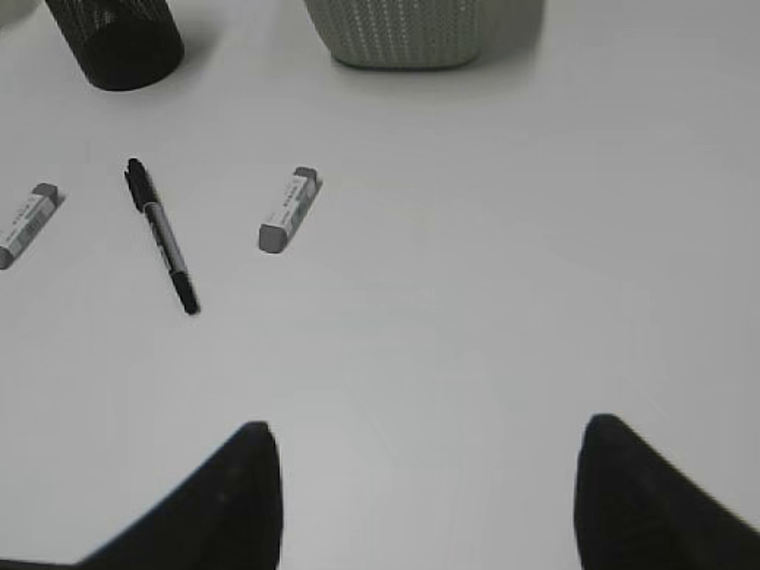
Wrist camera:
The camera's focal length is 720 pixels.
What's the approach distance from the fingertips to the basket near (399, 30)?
0.43 meters

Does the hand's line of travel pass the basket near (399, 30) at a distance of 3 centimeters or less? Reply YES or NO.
NO

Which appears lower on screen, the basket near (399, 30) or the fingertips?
the fingertips

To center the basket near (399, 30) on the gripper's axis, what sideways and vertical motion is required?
left 0.01 meters, then up 0.05 meters

